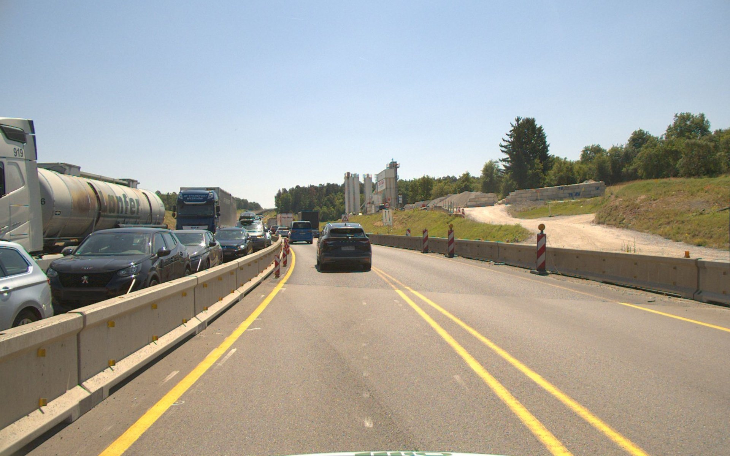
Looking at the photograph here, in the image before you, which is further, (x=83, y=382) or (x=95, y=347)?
(x=95, y=347)

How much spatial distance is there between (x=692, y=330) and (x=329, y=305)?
640 cm

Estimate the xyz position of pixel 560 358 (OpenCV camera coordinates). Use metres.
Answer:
(2.21, 1.48, 7.13)

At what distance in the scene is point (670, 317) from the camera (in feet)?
32.7

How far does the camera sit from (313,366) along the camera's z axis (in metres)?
6.87

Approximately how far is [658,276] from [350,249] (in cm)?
962

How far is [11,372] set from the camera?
4207 millimetres

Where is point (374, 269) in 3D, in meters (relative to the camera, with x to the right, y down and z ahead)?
(0.11, 1.50, 21.28)

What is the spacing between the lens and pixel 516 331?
889 cm

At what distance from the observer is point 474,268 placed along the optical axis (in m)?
21.5

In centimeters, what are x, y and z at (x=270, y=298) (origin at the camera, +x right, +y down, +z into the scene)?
(-221, 155, 1345)

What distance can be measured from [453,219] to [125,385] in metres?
69.0

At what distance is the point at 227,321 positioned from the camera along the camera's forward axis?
1029 centimetres

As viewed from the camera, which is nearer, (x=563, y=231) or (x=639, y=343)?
(x=639, y=343)

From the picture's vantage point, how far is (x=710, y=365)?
21.8 feet

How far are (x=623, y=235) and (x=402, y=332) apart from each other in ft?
123

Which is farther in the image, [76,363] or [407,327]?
[407,327]

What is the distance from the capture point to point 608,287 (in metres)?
14.6

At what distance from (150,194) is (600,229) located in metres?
34.3

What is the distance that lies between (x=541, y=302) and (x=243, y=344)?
6537 millimetres

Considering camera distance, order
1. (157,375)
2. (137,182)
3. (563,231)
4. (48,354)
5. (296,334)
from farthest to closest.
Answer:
(563,231) → (137,182) → (296,334) → (157,375) → (48,354)

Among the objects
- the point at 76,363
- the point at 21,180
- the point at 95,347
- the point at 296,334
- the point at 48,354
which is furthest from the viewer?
the point at 21,180

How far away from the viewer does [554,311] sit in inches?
434
